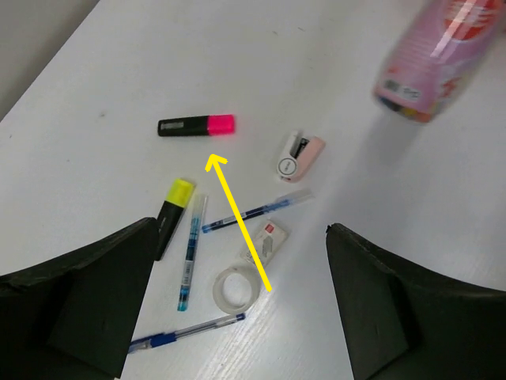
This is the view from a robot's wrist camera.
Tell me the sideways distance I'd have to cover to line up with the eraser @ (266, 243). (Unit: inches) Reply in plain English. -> About 0.8 inches right, I think.
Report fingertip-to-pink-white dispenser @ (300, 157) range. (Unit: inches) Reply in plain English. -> 9.3 inches, roughly.
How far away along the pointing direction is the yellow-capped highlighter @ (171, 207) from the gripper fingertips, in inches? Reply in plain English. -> Looks like 5.8 inches.
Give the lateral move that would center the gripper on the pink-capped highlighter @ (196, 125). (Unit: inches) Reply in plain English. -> Best guess: 2.8 inches left.
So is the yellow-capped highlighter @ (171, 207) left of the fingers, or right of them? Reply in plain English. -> Left, no doubt.
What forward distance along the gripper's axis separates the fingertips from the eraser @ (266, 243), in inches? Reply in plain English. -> It's 4.0 inches.
